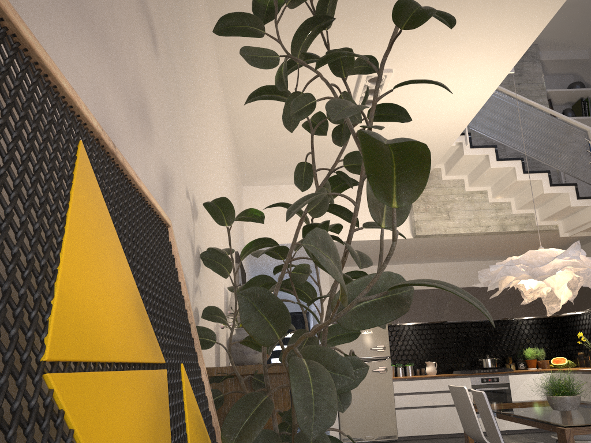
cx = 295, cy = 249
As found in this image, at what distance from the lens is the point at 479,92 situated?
187 inches

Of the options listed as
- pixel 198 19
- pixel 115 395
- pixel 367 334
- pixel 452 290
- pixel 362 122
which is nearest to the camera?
pixel 115 395

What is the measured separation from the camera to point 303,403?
1.02 m

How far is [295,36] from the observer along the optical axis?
6.63 feet

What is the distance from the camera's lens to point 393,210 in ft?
3.29

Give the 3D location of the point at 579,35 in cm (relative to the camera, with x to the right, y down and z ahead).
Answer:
(400, -302, 719)

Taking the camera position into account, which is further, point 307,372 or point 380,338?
point 380,338

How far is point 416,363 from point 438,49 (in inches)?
217

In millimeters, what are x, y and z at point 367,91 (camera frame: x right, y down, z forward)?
(279, -615, 1986)

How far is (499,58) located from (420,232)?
2781mm

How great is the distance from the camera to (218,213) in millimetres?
2484

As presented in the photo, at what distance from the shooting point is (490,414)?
3.42 meters

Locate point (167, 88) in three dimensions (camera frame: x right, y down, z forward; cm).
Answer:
(-48, -60, 192)

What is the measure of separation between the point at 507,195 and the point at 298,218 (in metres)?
2.76

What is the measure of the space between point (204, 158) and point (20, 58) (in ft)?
7.57

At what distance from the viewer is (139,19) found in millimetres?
1533

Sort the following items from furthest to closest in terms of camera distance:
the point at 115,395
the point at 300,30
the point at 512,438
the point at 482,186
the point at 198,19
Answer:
the point at 482,186 > the point at 512,438 > the point at 198,19 > the point at 300,30 > the point at 115,395

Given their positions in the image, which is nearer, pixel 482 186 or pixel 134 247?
pixel 134 247

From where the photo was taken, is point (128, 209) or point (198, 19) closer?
point (128, 209)

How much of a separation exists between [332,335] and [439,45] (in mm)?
2907

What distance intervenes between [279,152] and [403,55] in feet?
6.89

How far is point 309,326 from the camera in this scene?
11183 millimetres

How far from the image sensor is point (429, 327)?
8440 millimetres
